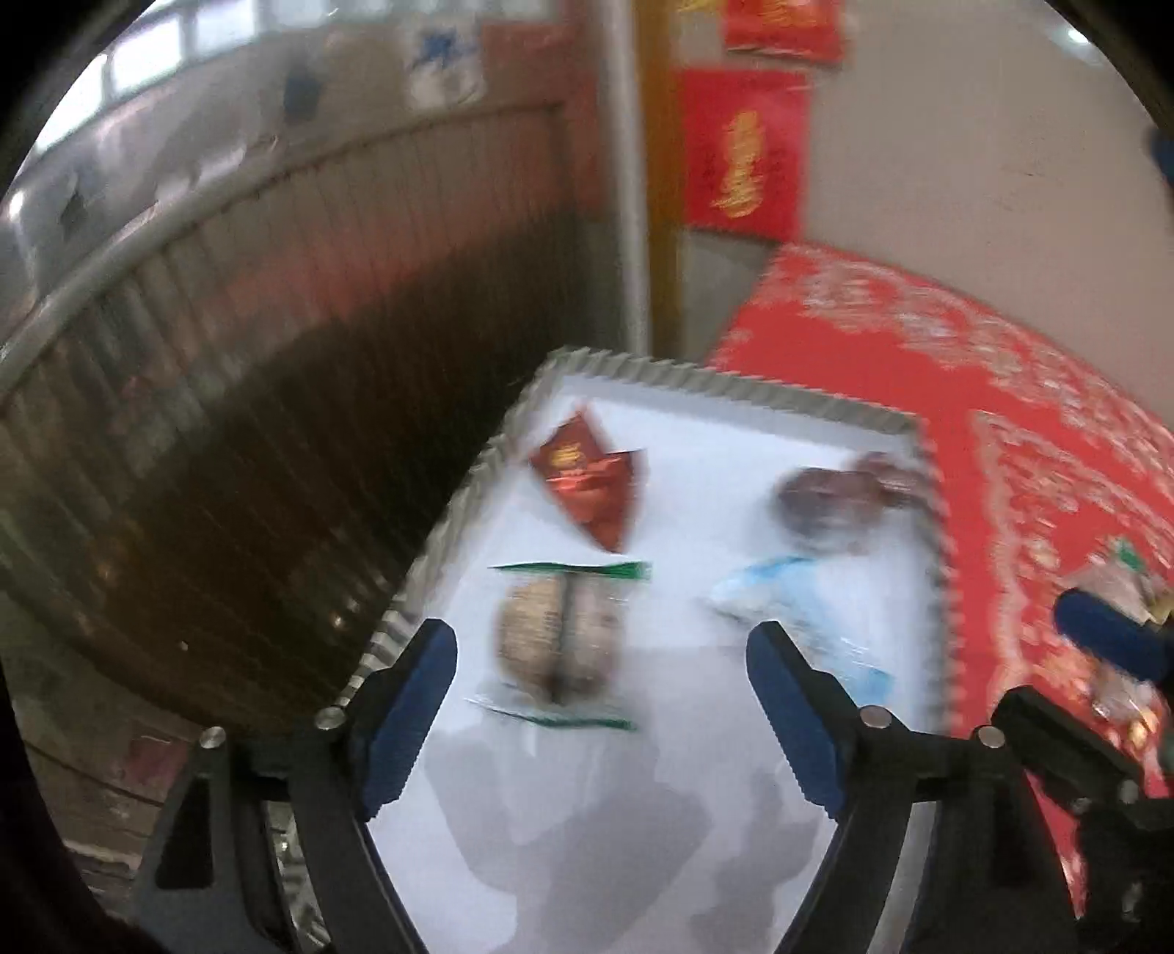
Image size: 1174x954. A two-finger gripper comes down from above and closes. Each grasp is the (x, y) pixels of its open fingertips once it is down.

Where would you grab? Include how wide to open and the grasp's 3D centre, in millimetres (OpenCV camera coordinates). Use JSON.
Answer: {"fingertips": [[814, 450], [876, 586]], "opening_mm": 86, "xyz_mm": [122, 4, 199]}

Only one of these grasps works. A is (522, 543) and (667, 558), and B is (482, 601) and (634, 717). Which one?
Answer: B

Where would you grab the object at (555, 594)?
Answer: [[492, 606], [647, 649]]

